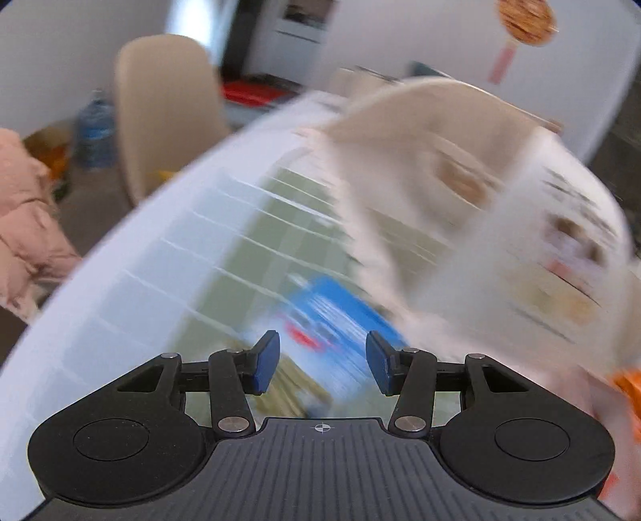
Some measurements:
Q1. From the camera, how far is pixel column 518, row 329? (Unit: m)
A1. 0.277 m

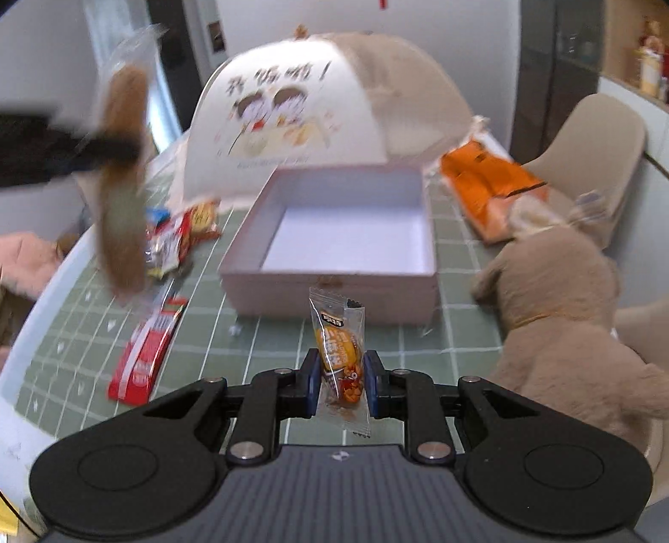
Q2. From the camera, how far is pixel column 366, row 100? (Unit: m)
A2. 0.425 m

